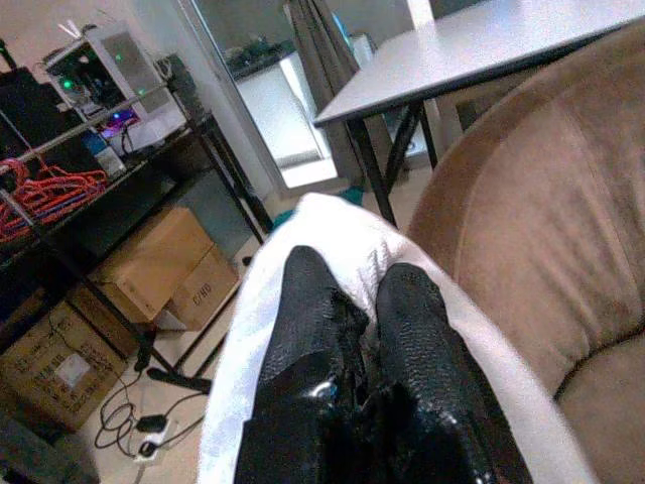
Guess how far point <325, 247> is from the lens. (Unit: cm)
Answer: ~9.2 cm.
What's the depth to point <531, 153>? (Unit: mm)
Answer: ~486 mm.
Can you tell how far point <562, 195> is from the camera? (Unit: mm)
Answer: ~477 mm.
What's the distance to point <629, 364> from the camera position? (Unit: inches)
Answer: ~20.1 in.
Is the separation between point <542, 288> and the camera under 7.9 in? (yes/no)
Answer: No.
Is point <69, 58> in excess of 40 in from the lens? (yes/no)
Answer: Yes.
